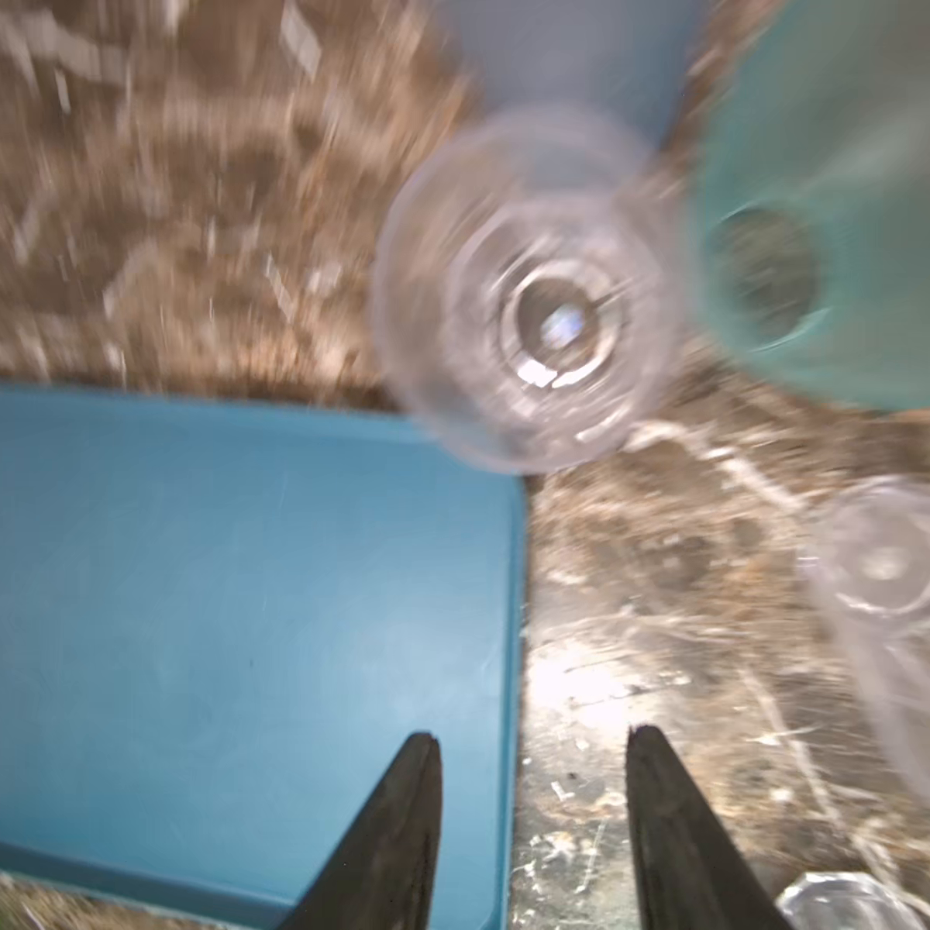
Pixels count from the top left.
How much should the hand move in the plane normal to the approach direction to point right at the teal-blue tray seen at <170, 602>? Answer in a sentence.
The sideways and vertical offset from the gripper's axis to the teal-blue tray seen at <170, 602> is 18.5 cm to the left and 9.3 cm down.
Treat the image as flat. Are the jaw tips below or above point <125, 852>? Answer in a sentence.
In the image, the jaw tips are above point <125, 852>.
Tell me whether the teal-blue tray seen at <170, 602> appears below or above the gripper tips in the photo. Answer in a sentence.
In the photo, the teal-blue tray seen at <170, 602> is above the gripper tips.
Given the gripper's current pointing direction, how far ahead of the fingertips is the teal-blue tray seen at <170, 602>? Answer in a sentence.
The approach-axis offset between the TCP and the teal-blue tray seen at <170, 602> is 14.8 cm.
